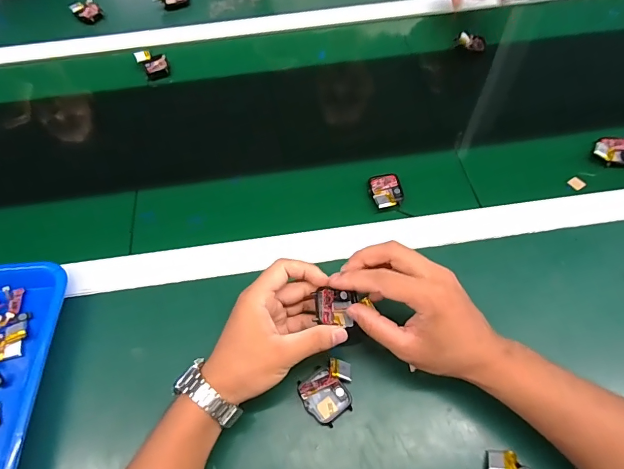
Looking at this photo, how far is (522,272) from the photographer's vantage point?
0.42 meters

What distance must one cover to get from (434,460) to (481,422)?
53mm

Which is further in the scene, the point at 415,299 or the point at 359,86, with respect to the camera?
the point at 359,86

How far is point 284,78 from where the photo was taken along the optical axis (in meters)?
1.05

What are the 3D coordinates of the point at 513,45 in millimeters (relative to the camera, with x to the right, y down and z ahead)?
(374, -346, 752)

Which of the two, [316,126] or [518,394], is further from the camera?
[316,126]

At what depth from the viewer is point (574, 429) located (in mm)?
284

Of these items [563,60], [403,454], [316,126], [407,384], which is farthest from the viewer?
[316,126]

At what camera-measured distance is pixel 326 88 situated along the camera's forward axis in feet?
3.68

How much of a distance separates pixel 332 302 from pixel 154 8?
0.65 meters

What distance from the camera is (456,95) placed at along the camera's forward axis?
1.13 metres

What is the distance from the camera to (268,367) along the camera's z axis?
0.30 meters

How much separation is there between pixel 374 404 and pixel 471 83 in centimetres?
99.0

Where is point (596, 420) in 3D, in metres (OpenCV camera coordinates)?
(0.207, 0.135, 0.281)

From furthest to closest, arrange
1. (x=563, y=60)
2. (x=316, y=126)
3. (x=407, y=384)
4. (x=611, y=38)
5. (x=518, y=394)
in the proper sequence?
(x=316, y=126) > (x=563, y=60) > (x=611, y=38) > (x=407, y=384) > (x=518, y=394)

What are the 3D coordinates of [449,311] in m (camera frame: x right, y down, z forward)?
(0.102, 0.058, 0.292)

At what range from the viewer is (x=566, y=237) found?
1.410 feet

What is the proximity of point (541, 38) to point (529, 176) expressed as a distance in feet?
1.27

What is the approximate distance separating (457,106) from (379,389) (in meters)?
0.99

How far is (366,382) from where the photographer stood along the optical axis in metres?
0.37

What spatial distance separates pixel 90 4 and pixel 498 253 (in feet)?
2.46

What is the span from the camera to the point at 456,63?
1081 millimetres
